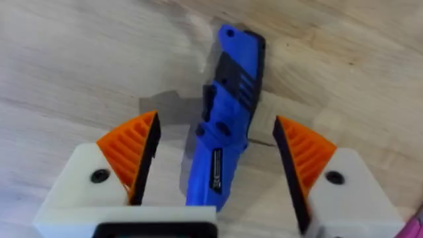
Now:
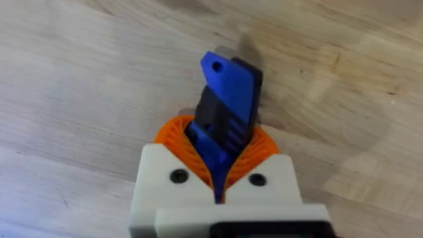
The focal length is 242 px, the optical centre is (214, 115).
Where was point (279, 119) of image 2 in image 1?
[271, 84]
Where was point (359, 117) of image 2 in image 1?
[329, 82]
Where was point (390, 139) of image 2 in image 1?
[350, 99]
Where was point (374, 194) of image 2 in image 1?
[340, 144]
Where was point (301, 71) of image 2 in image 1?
[287, 45]
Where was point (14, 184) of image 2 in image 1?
[37, 146]
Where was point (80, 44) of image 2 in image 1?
[109, 18]
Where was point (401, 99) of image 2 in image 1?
[358, 68]
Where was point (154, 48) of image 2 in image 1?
[173, 23]
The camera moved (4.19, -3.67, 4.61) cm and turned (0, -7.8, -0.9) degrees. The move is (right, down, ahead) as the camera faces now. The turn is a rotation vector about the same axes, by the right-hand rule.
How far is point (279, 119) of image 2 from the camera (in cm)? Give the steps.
Match in image 1: (271, 84)
Lens distortion: small
Without the rotation = (271, 84) rotated by (0, 7.8, 0.9) degrees = (308, 84)
Parallax in y = 84 - 119 = -35 px
Pixels from centre = 84 - 115 = -31 px
Depth = (focal length * move down - pixels from centre * move ahead) / parallax = (242 * (-3.67) - (-31) * 4.61) / (-35) = (-888.14 - (-142.91)) / (-35) = -745.23 / (-35) = 21.3 cm
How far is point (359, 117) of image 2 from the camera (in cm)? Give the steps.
Match in image 1: (329, 82)
Lens distortion: small
Without the rotation = (329, 82) rotated by (0, 7.8, 0.9) degrees = (373, 82)
Parallax in y = 82 - 117 = -35 px
Pixels from centre = 82 - 115 = -33 px
Depth = (focal length * move down - pixels from centre * move ahead) / parallax = (242 * (-3.67) - (-33) * 4.61) / (-35) = (-888.14 - (-152.13)) / (-35) = -736.01 / (-35) = 21.0 cm
